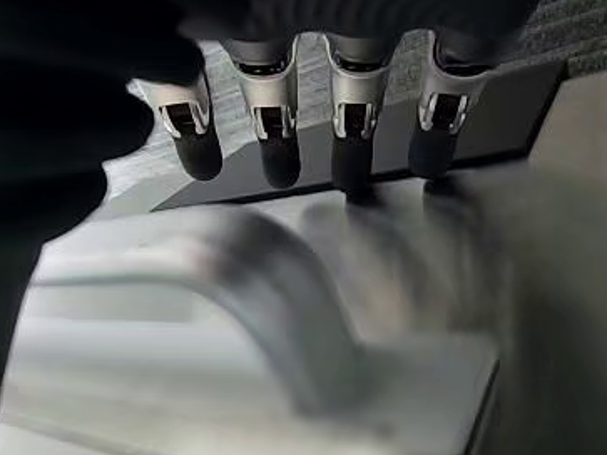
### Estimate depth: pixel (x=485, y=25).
around 8.2 cm

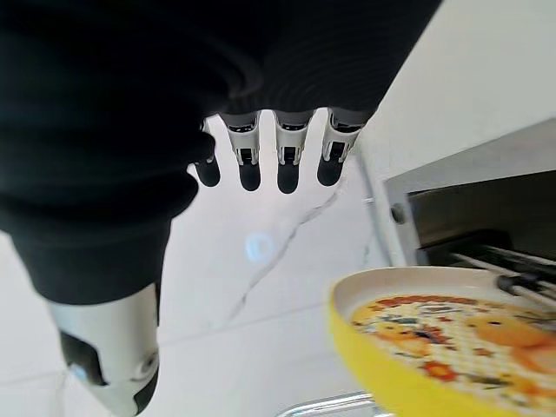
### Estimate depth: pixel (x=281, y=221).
around 52.9 cm

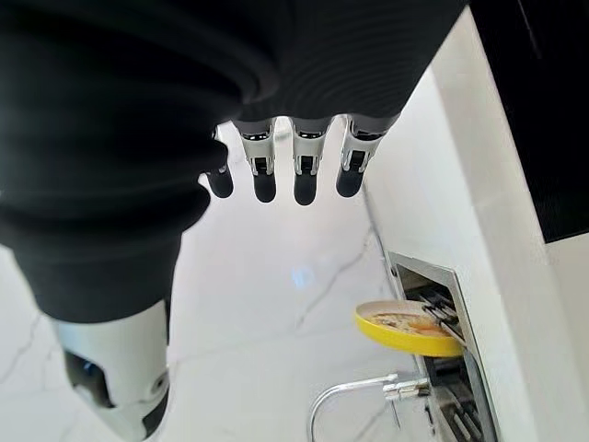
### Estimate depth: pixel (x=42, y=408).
around 68.7 cm

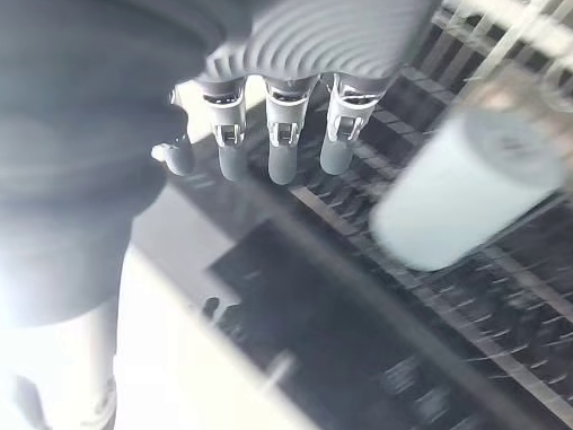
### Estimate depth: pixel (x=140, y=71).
around 5.1 cm

